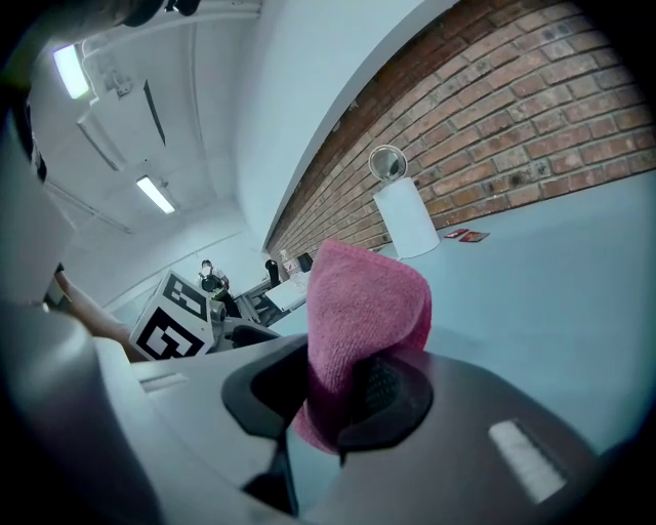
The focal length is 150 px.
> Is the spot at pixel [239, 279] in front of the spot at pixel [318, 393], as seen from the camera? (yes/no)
No.
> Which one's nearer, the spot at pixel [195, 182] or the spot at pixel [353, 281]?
spot at pixel [353, 281]
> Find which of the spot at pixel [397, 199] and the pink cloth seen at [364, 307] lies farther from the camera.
spot at pixel [397, 199]
